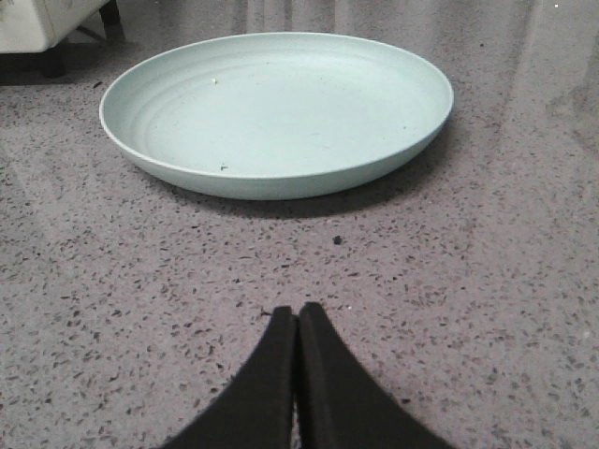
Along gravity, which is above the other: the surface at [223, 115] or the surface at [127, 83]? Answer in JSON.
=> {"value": "surface at [127, 83]"}
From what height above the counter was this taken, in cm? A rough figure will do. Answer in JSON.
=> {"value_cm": 13}
